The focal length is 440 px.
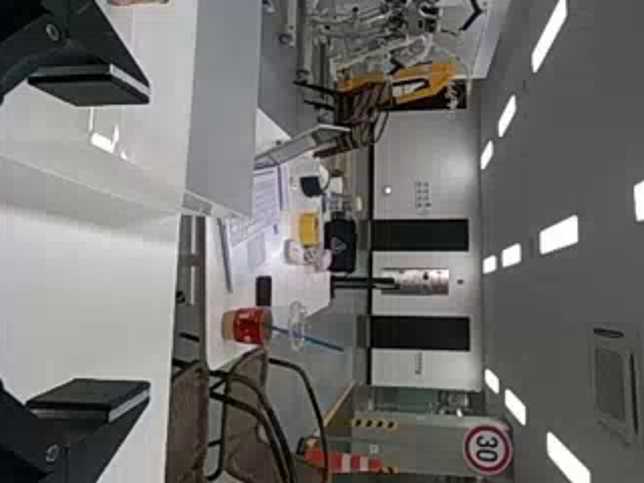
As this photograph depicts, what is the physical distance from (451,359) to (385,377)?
1.344m

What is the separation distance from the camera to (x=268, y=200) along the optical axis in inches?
44.79

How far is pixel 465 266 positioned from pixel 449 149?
7.676ft

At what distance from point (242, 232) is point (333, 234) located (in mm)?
919

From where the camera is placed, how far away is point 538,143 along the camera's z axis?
5347 millimetres

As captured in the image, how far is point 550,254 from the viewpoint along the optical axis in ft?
15.933

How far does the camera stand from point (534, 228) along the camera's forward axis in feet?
17.776

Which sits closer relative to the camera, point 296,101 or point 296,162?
point 296,162

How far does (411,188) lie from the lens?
28.474 ft

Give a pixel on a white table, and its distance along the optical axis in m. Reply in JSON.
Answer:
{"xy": [306, 288], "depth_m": 1.587}

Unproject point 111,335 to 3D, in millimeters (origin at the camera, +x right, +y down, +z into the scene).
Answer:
(-192, 86, 412)

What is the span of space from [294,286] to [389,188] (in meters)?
7.589

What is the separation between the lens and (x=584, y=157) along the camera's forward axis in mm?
3973

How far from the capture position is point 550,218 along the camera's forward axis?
4.883 metres

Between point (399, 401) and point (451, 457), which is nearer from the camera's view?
point (451, 457)

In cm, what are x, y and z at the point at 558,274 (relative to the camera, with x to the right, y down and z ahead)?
(258.7, 36.4, 460.6)

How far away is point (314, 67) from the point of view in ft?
14.868
